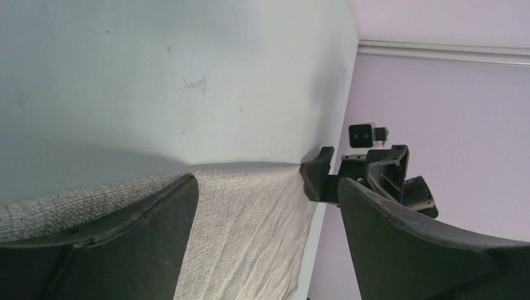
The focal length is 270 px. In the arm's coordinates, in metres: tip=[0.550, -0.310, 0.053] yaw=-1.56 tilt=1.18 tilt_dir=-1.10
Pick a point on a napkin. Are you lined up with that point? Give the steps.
Napkin: at (250, 225)
Spot straight below the gripper: (209, 169)
Offset right in the image ≈ 0.051 m
Offset up in the image ≈ -0.086 m
Image right, in the arm's axes = (cos(yaw), sin(yaw)) = (cos(-1.56), sin(-1.56)) = (0.011, -1.000)
Image up, in the arm's axes = (-sin(yaw), cos(yaw)) = (1.000, 0.011)
Move = offset right × image right + offset up × image up = 0.051 × (0.011, -1.000) + (-0.086) × (1.000, 0.011) = (-0.085, -0.052) m
Goal = tip + move = (0.550, -0.310) + (-0.085, -0.052) = (0.465, -0.362) m
Length of the move = √((-0.085)² + (-0.052)²) = 0.100 m
Lined up (within 0.02 m)? 0.100 ≥ 0.02, so no
